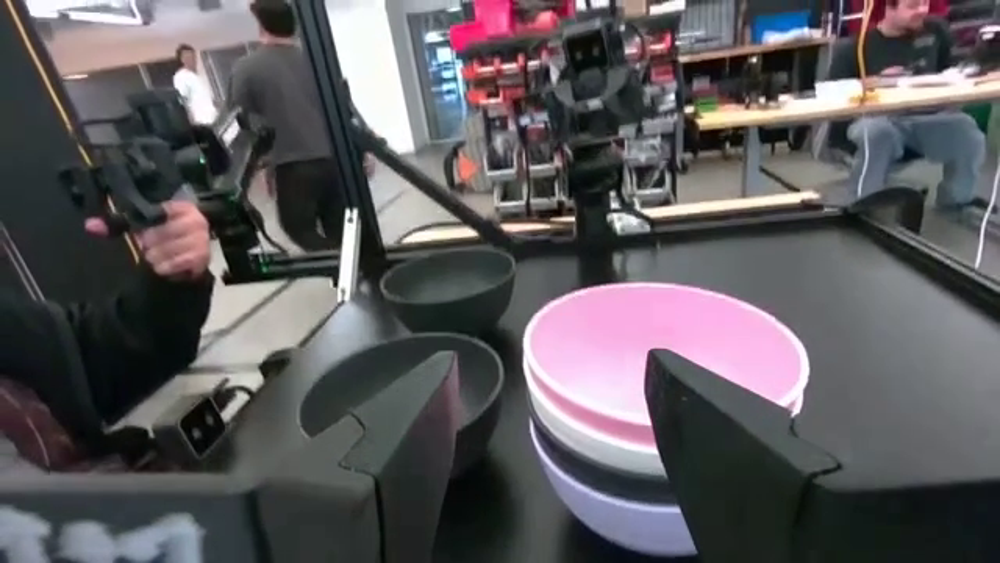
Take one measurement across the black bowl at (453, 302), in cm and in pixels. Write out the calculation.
Real size ≈ 14.1 cm
Edge pixels: (382, 291), (511, 291)
Apparent size = 511 − 382 = 129 px
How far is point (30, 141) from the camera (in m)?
1.97
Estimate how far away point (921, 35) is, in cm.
226.2
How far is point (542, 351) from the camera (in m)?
0.31
